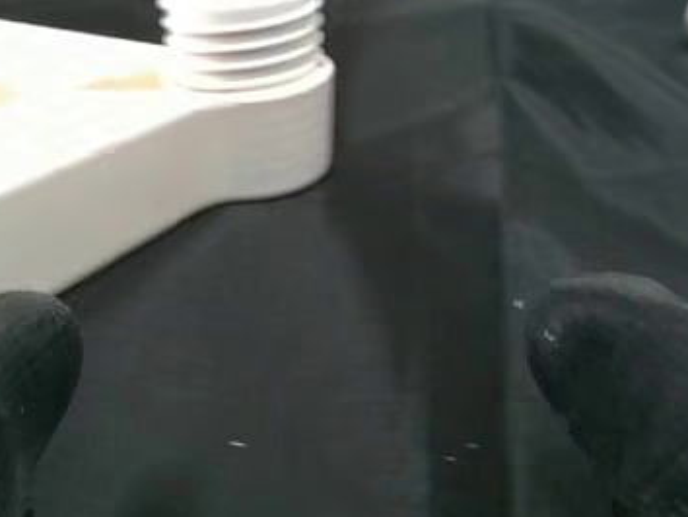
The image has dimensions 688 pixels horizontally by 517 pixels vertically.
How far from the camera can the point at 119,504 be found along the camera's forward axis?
0.137 meters

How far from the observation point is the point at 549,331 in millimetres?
99

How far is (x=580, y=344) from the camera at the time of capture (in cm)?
9.4

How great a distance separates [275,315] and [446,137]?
11.5 centimetres

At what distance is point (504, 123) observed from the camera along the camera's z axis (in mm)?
280

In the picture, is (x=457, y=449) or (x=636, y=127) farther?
(x=636, y=127)

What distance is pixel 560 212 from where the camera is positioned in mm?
227

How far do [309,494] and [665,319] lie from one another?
0.075m

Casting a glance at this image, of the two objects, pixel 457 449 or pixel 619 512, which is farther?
pixel 457 449

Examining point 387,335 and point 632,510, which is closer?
point 632,510

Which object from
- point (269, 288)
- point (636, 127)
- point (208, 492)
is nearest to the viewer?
point (208, 492)

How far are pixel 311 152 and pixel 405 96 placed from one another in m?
0.082

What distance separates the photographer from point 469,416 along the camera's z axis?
0.156 metres

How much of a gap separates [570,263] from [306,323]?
0.225 feet

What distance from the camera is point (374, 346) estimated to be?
6.90 inches

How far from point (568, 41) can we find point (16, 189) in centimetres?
25.9

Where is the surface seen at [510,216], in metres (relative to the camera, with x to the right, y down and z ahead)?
(0.045, -0.012, 0.224)

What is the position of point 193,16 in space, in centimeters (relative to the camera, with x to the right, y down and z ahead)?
(-4.0, -6.5, 20.6)

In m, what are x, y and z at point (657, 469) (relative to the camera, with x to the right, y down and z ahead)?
(0.030, 0.020, 0.080)

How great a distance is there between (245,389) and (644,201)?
13.3 centimetres

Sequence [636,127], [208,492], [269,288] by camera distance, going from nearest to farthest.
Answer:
[208,492], [269,288], [636,127]

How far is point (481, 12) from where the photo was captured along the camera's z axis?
0.408m

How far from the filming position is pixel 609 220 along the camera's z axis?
22.3 cm
